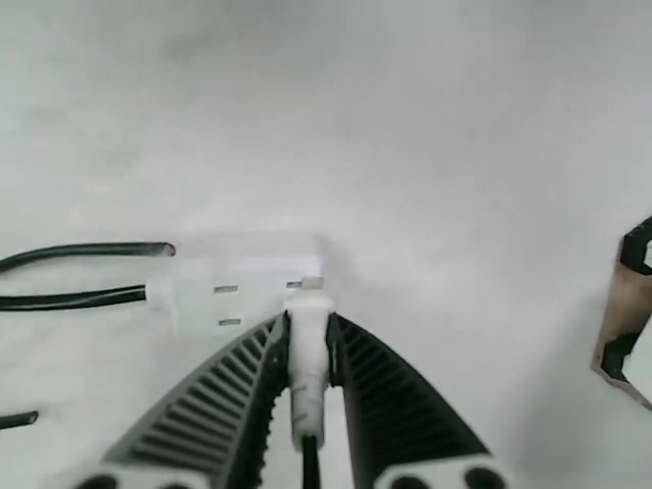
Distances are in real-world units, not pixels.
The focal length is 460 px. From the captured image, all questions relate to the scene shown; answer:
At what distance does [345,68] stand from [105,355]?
136mm

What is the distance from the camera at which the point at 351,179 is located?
158 millimetres

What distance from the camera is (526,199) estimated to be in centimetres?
16.9

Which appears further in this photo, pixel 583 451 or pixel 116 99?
pixel 583 451

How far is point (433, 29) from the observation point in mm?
141

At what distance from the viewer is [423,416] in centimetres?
9.0

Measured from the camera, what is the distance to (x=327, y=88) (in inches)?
5.70

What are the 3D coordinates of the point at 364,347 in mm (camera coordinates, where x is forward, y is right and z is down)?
(115, 9, 26)

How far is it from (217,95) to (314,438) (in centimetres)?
10.2

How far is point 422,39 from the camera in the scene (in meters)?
0.142

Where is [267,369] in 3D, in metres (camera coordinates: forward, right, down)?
(0.105, -0.014, 0.028)

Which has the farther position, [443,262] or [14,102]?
[443,262]

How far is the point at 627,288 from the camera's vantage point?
0.191 meters

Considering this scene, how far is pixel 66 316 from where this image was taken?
0.166 meters

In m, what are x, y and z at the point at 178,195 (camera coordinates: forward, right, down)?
(0.153, -0.050, -0.017)

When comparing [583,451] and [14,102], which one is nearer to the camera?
[14,102]

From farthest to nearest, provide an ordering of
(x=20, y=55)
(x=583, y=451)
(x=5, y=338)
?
(x=583, y=451), (x=5, y=338), (x=20, y=55)

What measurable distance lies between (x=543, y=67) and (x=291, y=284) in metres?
0.107

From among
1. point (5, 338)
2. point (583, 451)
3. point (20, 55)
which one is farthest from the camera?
point (583, 451)

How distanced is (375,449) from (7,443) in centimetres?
17.9

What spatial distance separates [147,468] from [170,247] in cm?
9.2

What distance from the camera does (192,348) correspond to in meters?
0.179

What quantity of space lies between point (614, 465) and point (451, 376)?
0.119 metres
